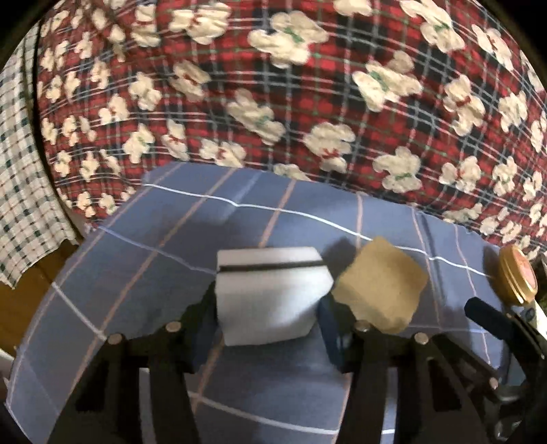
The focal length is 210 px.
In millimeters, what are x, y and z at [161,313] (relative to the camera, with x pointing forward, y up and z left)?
(132, -59, 78)

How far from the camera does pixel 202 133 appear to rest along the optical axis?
0.906 feet

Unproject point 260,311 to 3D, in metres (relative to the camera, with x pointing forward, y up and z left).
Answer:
(0.095, -0.037, 0.003)

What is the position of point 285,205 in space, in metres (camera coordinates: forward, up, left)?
(0.230, 0.031, -0.020)

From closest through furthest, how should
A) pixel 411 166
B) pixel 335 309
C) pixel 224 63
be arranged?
pixel 335 309 → pixel 224 63 → pixel 411 166

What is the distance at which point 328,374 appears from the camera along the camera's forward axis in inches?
4.36

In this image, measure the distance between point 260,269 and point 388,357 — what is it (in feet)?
0.216

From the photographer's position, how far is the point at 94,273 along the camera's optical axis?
146mm

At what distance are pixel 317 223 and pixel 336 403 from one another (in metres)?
0.166

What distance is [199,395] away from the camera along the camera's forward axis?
9.5 centimetres

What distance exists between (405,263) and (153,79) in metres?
0.386

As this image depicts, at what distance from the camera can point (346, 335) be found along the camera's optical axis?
0.072 m

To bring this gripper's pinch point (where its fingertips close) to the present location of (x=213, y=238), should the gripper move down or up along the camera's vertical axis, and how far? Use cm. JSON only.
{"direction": "up", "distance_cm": 3.0}

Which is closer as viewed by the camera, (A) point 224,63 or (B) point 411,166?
(A) point 224,63

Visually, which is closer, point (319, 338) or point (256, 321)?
point (256, 321)

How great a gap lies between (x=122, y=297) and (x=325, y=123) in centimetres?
26.2

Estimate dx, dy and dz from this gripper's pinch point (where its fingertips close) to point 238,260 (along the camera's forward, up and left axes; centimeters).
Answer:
(-3.3, 2.2, 1.3)

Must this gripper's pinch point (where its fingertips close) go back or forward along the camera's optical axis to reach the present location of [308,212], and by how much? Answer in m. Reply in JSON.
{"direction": "forward", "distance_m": 0.092}

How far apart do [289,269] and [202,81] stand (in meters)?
0.246

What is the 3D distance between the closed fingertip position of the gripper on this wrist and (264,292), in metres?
0.042

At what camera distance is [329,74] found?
15.8cm

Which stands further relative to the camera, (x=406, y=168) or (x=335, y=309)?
(x=406, y=168)

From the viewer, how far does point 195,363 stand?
66mm

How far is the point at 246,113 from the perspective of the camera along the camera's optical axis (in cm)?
22.7

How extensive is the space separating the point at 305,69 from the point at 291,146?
104mm

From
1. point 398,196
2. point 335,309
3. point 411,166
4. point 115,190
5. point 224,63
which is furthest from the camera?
point 115,190

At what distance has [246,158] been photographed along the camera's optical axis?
0.959ft
